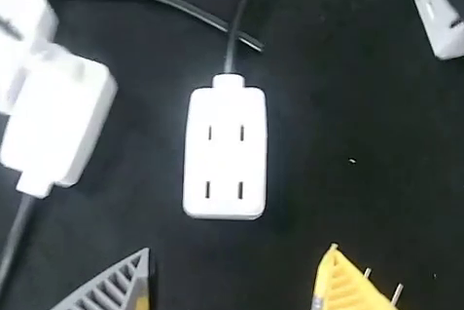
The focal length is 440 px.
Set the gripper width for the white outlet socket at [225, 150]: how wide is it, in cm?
3.0 cm

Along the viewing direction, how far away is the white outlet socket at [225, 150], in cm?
16.3 cm

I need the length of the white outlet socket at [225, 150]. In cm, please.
5.7 cm

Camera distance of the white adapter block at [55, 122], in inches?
6.6 in

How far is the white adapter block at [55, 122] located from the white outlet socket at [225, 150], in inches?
2.5 in

